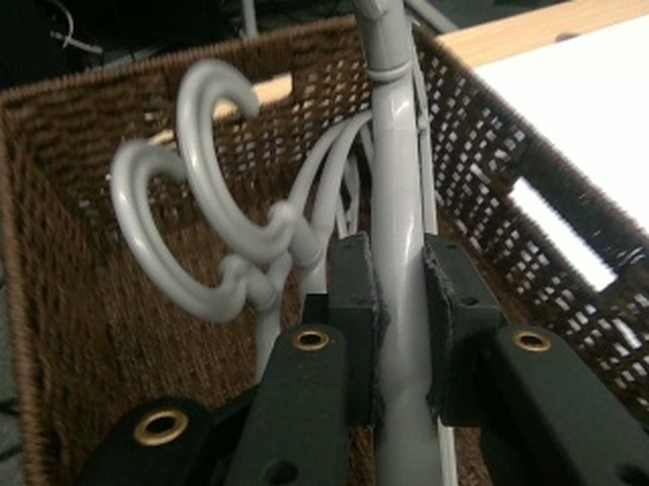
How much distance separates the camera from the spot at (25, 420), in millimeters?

about 148 millimeters

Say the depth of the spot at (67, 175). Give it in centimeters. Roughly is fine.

about 29 centimeters

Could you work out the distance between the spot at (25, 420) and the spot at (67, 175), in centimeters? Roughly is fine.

about 19 centimeters

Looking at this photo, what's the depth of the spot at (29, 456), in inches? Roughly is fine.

about 6 inches

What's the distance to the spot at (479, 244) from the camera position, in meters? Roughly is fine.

about 0.32 meters

